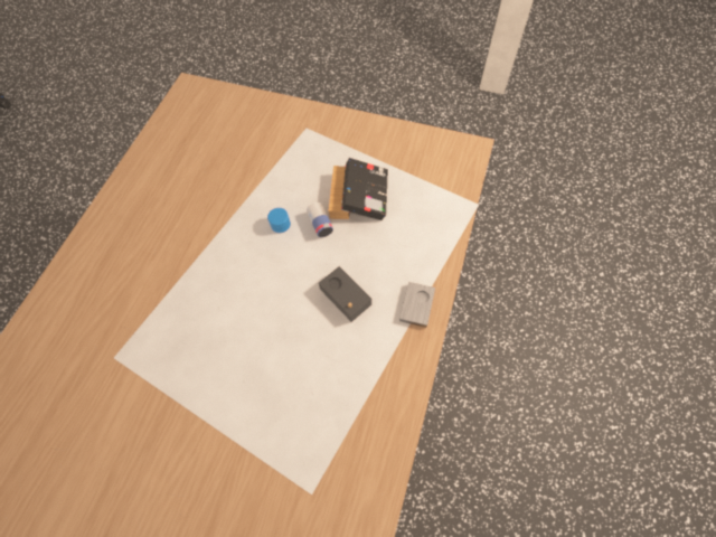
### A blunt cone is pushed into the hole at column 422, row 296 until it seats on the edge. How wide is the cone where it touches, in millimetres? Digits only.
24

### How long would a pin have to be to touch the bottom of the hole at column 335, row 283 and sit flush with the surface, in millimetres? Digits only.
5

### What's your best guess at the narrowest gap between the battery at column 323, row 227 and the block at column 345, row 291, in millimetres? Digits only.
82

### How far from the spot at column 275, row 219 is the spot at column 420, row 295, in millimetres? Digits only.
304

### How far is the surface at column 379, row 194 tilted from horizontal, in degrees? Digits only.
23

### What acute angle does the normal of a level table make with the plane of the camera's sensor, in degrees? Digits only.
63

